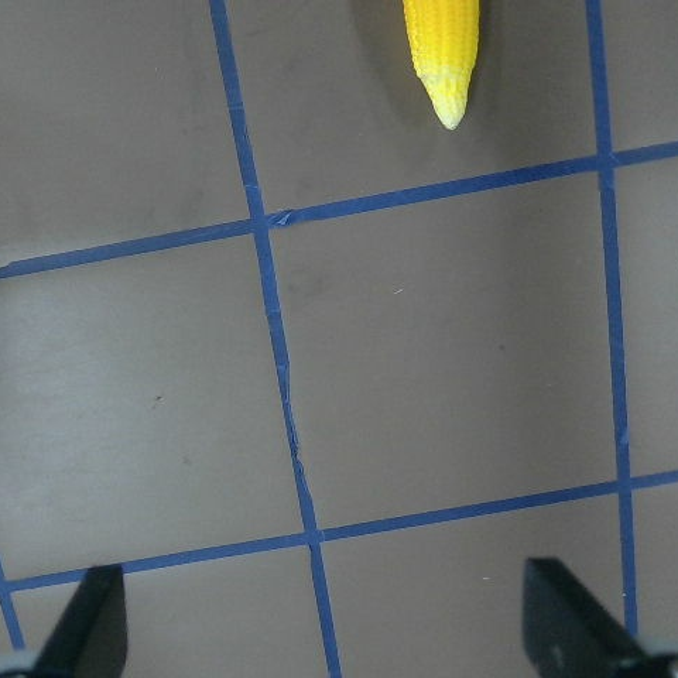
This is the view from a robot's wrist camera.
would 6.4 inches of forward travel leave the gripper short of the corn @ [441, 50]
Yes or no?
yes

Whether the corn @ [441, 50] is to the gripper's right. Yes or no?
yes

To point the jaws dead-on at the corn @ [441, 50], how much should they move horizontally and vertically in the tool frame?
right 3.4 inches, up 8.0 inches

